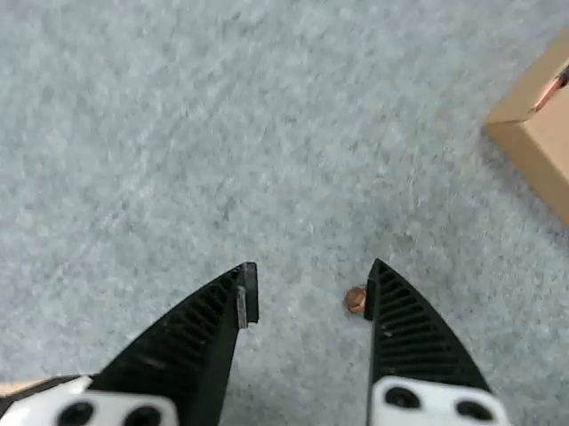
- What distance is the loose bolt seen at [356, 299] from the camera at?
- 29.1 cm
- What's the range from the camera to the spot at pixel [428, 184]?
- 29.5 cm
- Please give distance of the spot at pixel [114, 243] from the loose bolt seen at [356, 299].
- 17.1 cm
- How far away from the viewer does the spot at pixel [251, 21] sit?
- 25.8 cm
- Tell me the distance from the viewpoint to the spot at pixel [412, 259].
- 30.1 cm
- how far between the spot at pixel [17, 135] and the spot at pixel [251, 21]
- 16.0 cm
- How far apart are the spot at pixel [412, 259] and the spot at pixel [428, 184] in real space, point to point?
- 5.7 cm
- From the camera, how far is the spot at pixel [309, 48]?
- 26.7 cm
